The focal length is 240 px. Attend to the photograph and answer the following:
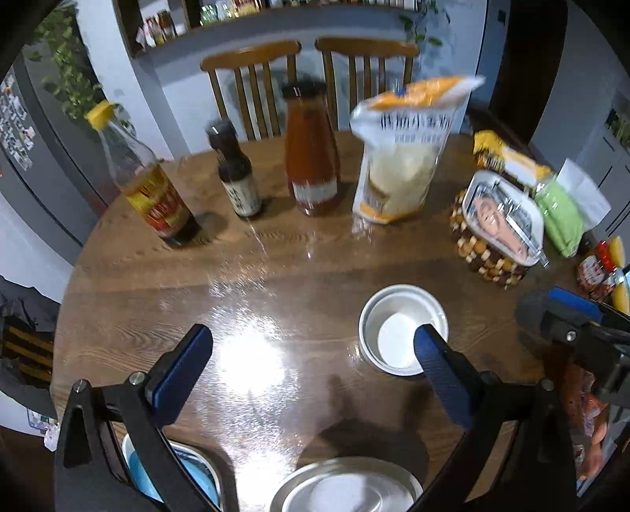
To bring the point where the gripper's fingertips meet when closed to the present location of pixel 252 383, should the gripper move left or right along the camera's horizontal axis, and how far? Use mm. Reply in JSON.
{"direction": "left", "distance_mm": 70}

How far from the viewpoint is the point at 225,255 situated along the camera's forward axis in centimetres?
32.1

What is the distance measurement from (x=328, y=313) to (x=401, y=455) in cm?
19.0

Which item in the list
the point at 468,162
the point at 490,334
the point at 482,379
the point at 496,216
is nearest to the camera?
the point at 482,379

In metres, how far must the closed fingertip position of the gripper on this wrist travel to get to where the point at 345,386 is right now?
0.145

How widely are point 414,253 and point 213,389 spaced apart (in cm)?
30.4

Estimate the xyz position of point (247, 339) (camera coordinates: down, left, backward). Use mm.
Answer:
(95, 79, -261)

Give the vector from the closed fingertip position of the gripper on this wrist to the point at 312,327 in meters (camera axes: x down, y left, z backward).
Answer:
(0.044, 0.004, -0.135)

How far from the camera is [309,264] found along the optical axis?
307 millimetres

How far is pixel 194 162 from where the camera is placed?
448 millimetres

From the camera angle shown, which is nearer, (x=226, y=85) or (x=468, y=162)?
(x=468, y=162)

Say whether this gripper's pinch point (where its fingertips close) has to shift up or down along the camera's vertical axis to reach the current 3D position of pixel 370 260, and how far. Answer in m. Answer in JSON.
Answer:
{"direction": "up", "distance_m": 0.030}

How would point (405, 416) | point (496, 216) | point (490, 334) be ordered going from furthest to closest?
point (496, 216)
point (490, 334)
point (405, 416)

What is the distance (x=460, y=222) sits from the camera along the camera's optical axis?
292 mm

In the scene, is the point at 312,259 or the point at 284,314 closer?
the point at 284,314

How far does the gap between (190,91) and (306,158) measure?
47.64 inches

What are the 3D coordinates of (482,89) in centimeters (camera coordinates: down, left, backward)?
(-219.8, -217.0, -200.1)

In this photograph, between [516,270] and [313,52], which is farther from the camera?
[313,52]

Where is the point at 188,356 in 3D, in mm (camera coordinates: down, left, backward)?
(41, 52, -83)

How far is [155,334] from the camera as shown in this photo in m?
0.265

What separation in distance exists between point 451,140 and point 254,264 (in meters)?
0.499

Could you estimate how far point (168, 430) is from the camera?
199mm

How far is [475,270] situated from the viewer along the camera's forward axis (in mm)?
284

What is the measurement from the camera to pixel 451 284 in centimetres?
27.8

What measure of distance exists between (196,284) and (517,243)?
0.455 meters

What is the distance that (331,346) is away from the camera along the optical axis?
25.3 centimetres

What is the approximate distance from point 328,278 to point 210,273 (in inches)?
6.33
